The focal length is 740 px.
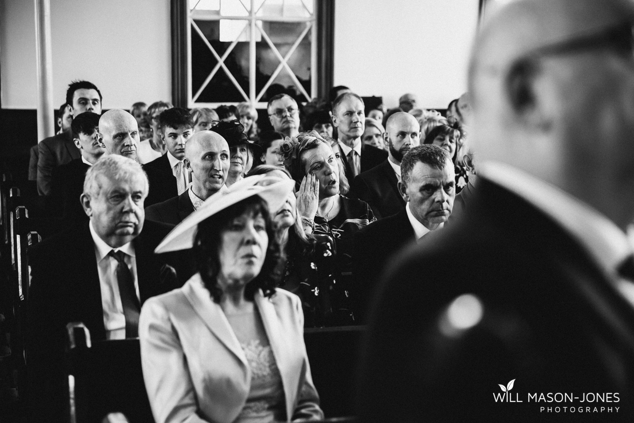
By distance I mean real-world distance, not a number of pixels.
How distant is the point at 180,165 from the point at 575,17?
524 centimetres

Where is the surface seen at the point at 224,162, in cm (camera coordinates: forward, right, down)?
(476, -59, -31)

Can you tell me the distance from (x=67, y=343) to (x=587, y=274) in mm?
2174

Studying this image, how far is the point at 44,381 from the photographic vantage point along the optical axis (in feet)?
10.0

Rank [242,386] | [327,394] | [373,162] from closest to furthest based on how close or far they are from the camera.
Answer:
[242,386] → [327,394] → [373,162]

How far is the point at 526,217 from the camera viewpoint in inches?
29.6

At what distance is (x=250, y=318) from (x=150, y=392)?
383mm

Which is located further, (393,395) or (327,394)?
(327,394)

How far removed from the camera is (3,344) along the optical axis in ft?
16.5

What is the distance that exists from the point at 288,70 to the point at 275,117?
190 inches

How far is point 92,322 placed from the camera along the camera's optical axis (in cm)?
311

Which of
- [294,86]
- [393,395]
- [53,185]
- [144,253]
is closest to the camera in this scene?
[393,395]

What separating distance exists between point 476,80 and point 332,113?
6.62 m

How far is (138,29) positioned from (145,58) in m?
0.45

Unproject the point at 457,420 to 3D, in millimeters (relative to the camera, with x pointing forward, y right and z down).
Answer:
(705, 134, 198)

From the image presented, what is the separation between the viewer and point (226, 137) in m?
5.18

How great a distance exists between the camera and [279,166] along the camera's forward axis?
4.07 metres

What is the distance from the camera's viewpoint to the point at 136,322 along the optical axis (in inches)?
124

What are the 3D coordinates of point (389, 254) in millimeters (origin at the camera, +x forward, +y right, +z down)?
(3600, 352, 208)

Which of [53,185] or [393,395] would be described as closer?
[393,395]

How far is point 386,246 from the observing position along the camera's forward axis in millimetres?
3639

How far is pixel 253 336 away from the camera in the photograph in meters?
2.35

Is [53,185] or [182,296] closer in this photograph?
[182,296]
